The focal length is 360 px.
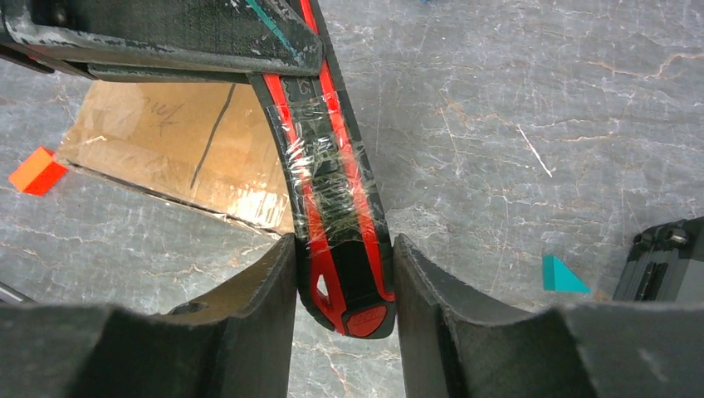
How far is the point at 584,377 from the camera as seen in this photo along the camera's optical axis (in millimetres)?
34

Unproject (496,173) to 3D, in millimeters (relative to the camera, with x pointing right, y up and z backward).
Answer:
(163, 29, -398)

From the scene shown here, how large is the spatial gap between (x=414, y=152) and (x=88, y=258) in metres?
0.392

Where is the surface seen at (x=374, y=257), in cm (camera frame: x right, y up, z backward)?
(1.0, -2.3, -14.4)

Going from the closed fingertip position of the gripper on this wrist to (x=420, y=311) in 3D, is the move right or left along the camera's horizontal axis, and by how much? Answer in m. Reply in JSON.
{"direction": "right", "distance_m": 0.020}

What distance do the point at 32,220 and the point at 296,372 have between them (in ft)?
1.178

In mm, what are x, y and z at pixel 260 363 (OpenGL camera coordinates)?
(-21, -38, -83)

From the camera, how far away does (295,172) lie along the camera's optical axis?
0.447 feet

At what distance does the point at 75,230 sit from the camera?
1.361 feet

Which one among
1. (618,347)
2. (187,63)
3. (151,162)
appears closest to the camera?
(618,347)

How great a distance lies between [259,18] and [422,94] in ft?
1.091

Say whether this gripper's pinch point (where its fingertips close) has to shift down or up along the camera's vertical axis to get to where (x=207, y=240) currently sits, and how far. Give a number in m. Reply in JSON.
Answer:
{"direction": "down", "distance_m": 0.028}

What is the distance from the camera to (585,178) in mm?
391

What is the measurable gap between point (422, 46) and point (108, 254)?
0.442 meters

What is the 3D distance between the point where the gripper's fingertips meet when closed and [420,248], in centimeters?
25.2

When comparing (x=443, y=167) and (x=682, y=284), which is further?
(x=443, y=167)

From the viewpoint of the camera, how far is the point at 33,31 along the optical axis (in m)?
0.089

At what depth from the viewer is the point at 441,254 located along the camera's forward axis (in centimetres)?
38.4

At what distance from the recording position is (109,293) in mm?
397

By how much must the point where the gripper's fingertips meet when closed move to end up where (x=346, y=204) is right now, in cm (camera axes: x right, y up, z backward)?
(0.0, 1.5, 1.0)

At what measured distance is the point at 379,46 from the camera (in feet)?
1.442

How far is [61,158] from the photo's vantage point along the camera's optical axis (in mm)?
257

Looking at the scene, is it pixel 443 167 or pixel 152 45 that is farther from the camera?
pixel 443 167

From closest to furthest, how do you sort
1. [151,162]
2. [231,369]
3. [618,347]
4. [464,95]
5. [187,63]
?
1. [618,347]
2. [231,369]
3. [187,63]
4. [151,162]
5. [464,95]

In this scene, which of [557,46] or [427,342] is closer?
[427,342]

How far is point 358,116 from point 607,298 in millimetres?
328

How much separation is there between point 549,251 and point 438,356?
0.360 m
